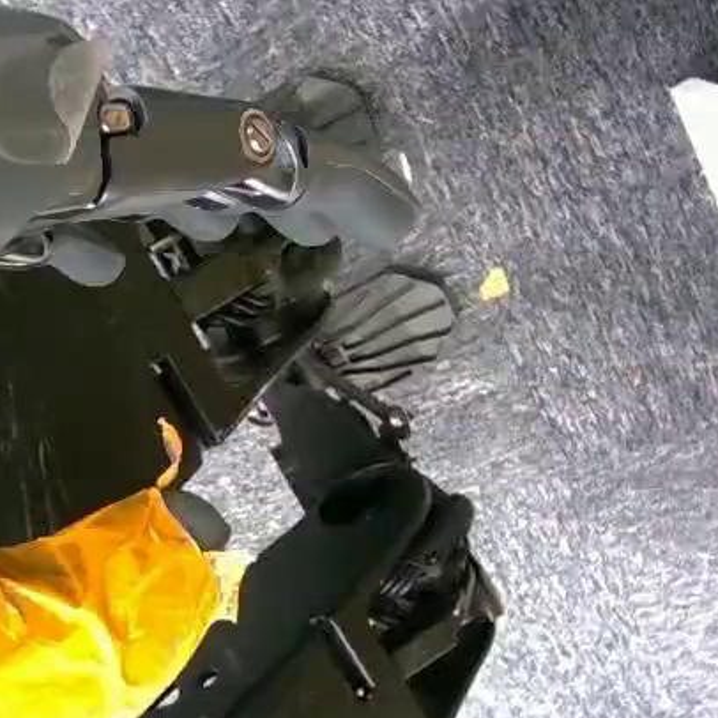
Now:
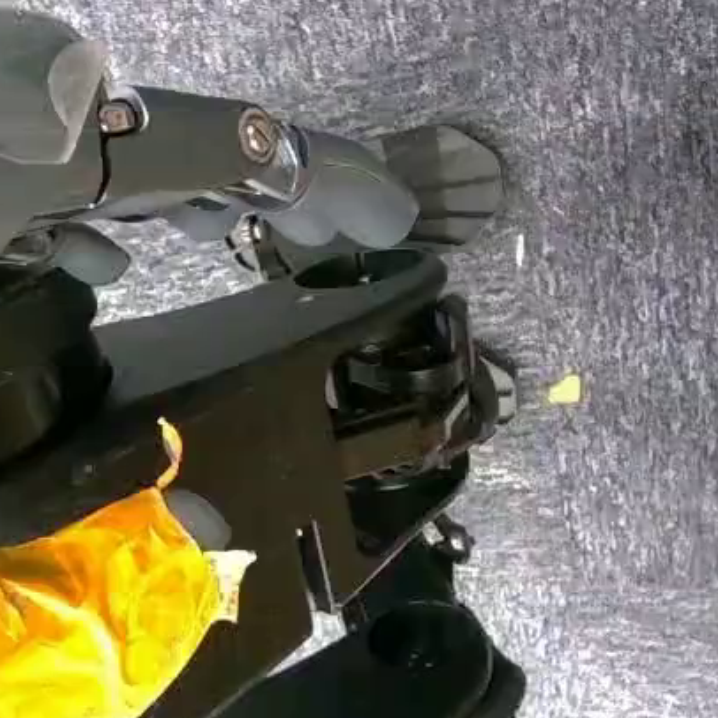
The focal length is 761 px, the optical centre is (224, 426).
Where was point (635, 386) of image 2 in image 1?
[555, 258]
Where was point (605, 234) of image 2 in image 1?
[475, 126]
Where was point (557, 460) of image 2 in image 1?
[512, 353]
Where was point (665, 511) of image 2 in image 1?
[628, 370]
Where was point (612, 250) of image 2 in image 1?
[487, 139]
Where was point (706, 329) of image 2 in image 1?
[598, 183]
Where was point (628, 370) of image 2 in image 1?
[543, 245]
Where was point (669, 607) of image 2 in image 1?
[667, 463]
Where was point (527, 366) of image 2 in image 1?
[453, 273]
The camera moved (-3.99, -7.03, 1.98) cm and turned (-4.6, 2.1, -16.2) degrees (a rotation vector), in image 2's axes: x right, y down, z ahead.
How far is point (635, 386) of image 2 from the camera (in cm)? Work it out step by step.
Match in image 1: (555, 258)
Lens distortion: small
Without the rotation = (555, 258) rotated by (4.6, -2.1, 16.2) degrees = (570, 293)
Disparity in y = 293 - 386 = -93 px
Pixels from centre = 293 - 426 = -133 px
Depth = (focal length * move down - pixels from centre * move ahead) / disparity = (761 * (-7.03) - (-133) * 1.98) / (-93) = (-5349.83 - (-263.34)) / (-93) = -5086.49 / (-93) = 54.7 cm
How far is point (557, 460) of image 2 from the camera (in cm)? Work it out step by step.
Match in image 1: (512, 353)
Lens distortion: small
Without the rotation = (512, 353) rotated by (4.6, -2.1, 16.2) degrees = (500, 372)
Disparity in y = 372 - 460 = -88 px
Pixels from centre = 372 - 426 = -54 px
Depth = (focal length * move down - pixels from centre * move ahead) / disparity = (761 * (-7.03) - (-54) * 1.98) / (-88) = (-5349.83 - (-106.92)) / (-88) = -5242.91 / (-88) = 59.6 cm
